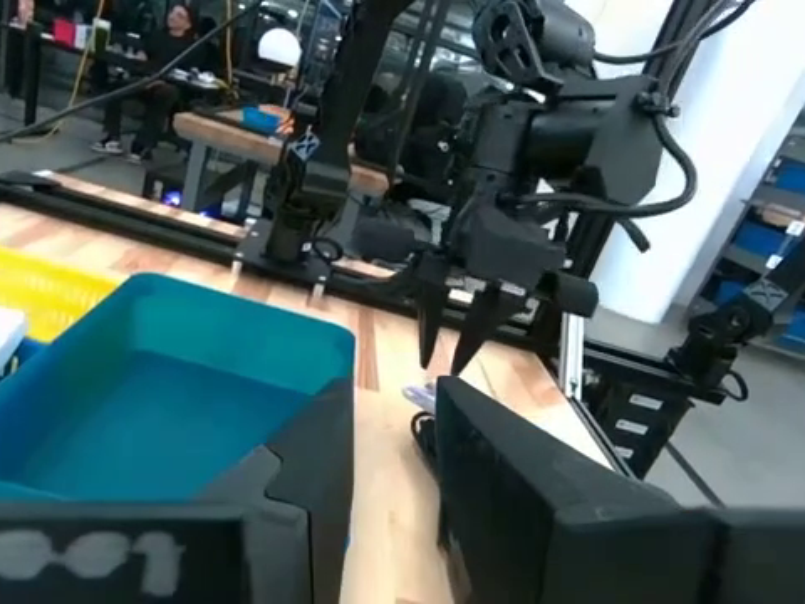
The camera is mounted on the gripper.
**Sideways adjustment for the blue tray at x=181, y=371?
A. right: 15.3 cm
B. left: 15.3 cm**
B. left: 15.3 cm

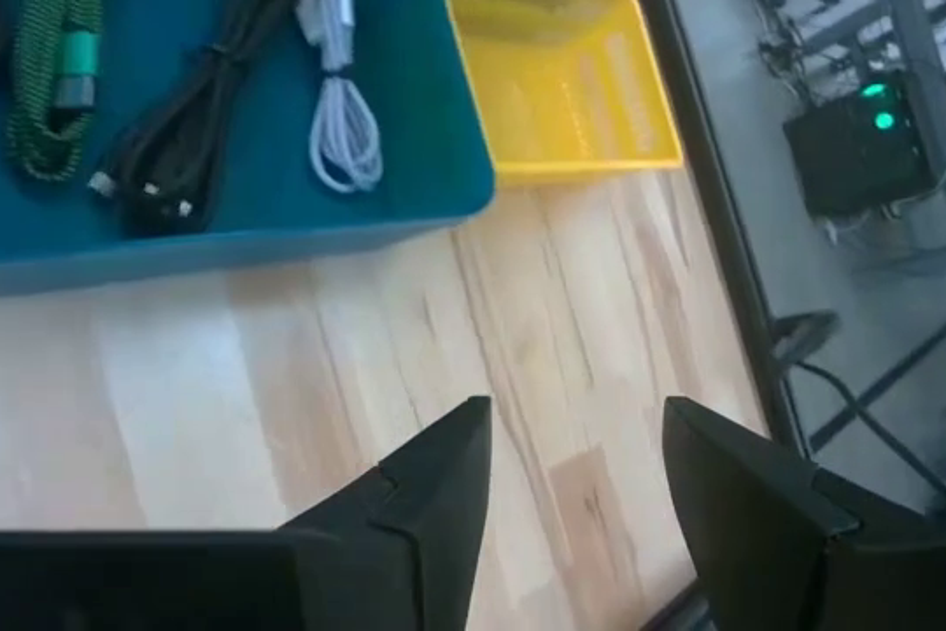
**Sideways adjustment for the teal tray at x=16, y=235?
A. left: 18.2 cm
B. right: 18.2 cm**
A. left: 18.2 cm

